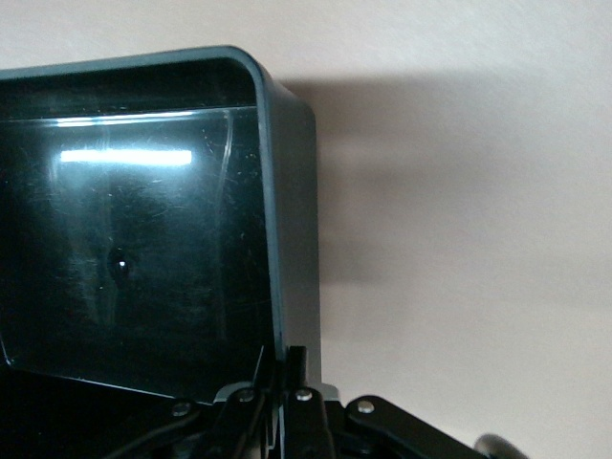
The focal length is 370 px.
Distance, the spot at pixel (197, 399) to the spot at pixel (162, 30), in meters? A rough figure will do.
Around 0.27 meters, point to point.
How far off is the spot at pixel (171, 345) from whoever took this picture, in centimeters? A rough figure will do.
I'd estimate 30 centimeters.
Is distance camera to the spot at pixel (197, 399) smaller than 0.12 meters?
no
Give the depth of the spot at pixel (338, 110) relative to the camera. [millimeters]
It's 218 millimeters away.
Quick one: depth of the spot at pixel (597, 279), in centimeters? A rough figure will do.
Looks like 22 centimeters.
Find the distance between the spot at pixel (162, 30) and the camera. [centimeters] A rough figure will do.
The depth is 22 centimeters.
